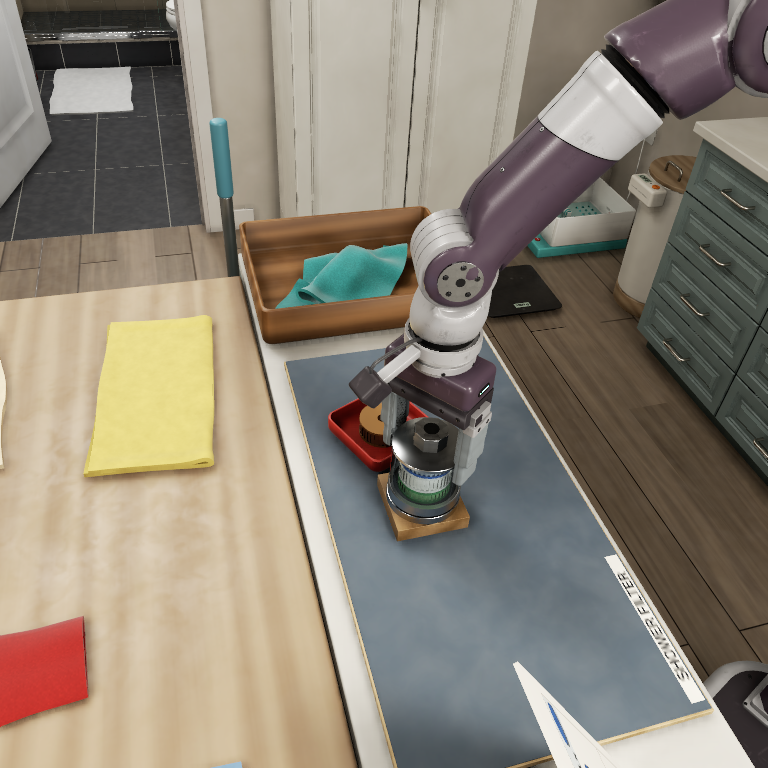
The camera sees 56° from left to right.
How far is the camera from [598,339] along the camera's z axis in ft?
8.415

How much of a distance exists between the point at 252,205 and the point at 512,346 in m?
1.242

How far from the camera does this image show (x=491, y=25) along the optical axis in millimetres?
2333

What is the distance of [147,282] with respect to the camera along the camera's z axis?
2.687 meters

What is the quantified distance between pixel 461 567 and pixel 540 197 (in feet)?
1.280

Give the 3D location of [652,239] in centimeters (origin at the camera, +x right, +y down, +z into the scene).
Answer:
(92.3, -49.7, 248.8)

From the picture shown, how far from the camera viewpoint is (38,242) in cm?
285.6

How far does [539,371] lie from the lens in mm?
2414

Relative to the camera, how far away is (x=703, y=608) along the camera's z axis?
1764 mm

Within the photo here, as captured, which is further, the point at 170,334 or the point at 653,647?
the point at 170,334

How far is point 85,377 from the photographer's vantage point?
94.3 centimetres

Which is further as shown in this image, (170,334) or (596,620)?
(170,334)

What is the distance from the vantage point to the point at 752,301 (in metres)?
1.943

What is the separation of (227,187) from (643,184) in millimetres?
1660

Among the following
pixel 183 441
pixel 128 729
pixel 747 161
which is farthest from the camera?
pixel 747 161

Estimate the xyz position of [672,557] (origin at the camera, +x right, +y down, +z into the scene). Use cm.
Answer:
(74.7, 44.9, 187.4)

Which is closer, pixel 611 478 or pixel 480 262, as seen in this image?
pixel 480 262

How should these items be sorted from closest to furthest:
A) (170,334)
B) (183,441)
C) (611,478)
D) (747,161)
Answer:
(183,441) → (170,334) → (747,161) → (611,478)

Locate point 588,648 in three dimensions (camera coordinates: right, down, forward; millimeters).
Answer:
(192, 249, 681)

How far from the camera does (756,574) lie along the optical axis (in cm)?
184.7

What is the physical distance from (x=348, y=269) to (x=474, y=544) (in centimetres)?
49.8

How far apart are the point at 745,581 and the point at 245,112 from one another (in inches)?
89.32

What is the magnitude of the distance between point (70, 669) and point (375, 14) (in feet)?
6.926
